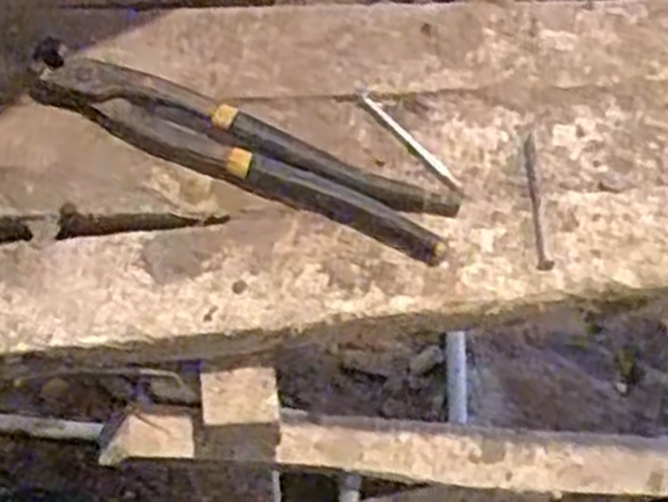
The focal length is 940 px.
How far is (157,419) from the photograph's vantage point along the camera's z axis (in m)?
0.493

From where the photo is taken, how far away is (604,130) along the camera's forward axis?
0.497 m

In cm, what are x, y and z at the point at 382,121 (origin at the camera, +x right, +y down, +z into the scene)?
(2.5, -6.7, 48.4)

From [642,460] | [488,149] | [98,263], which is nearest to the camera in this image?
[98,263]

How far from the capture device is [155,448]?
0.487m

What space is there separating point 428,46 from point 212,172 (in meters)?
0.140

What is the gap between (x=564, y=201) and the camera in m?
0.477

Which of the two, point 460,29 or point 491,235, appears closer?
point 491,235

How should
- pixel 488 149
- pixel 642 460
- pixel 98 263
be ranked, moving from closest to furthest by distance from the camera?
pixel 98 263 < pixel 488 149 < pixel 642 460

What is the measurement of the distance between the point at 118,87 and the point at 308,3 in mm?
120

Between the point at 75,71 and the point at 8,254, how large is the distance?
3.75 inches

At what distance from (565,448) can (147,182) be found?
12.87 inches

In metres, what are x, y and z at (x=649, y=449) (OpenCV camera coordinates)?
(0.215, 0.135, 0.646)

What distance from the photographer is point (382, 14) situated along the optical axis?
0.512 m

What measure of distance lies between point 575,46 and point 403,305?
7.24 inches

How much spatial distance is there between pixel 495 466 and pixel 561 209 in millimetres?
186

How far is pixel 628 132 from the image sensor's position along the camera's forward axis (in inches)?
19.61

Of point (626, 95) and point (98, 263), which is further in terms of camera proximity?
point (626, 95)

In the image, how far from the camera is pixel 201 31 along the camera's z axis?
0.493 meters

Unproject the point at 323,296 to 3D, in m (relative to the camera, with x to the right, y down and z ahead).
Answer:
(-0.005, 0.021, 0.443)

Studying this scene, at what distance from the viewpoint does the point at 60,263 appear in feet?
1.442

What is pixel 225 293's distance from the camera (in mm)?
439

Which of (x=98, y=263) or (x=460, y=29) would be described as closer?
(x=98, y=263)
